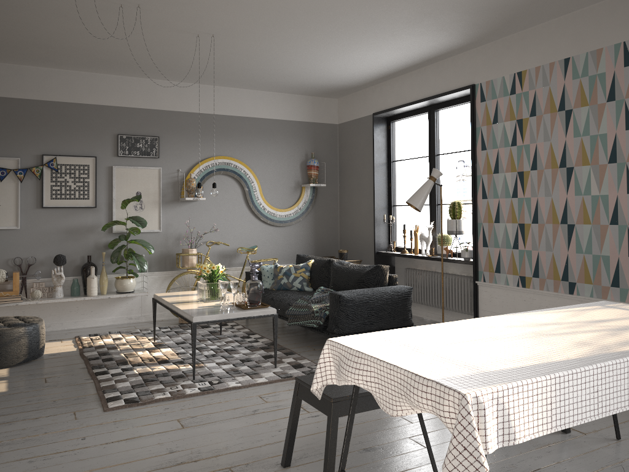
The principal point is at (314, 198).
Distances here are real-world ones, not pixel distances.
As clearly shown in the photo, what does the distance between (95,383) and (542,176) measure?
13.6 feet

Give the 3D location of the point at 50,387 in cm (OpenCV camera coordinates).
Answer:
(-200, 143, 413)

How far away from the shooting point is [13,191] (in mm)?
6022

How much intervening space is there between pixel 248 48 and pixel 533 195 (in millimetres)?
3133

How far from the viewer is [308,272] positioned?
6.32 meters

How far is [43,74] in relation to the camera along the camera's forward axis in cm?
621

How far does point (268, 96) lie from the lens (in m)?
7.54

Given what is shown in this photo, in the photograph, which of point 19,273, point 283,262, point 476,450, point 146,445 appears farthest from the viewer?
point 283,262

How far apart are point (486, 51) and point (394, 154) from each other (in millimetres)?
2087

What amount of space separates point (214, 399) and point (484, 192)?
10.8ft

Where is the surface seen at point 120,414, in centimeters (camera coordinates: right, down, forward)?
(-127, 141, 356)

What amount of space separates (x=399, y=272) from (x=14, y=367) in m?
4.51

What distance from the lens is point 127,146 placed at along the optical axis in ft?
21.7

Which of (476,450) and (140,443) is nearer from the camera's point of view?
(476,450)

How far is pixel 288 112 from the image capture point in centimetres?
768

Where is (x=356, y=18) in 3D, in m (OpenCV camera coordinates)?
(0.37, -1.57, 4.74)

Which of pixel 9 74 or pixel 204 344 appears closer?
pixel 204 344

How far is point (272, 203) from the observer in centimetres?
752

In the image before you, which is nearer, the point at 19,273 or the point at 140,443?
the point at 140,443

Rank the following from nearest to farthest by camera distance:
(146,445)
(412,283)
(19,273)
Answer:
(146,445), (19,273), (412,283)

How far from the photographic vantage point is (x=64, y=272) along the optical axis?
6263 mm

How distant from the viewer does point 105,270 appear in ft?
21.2

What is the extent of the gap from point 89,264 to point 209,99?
2548 millimetres
